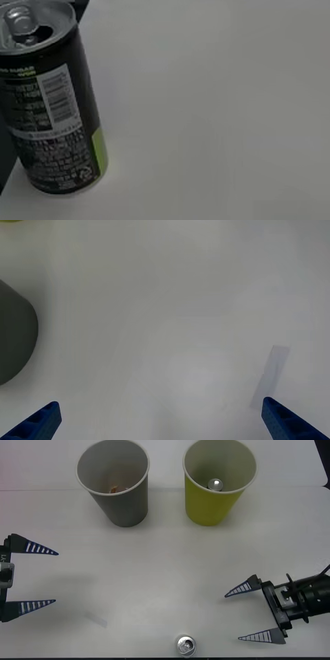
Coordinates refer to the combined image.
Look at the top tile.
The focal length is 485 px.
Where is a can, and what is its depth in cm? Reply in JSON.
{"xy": [42, 97], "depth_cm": 23.7}
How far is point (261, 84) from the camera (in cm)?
34.8
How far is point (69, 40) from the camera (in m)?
0.231
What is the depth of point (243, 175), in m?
0.285
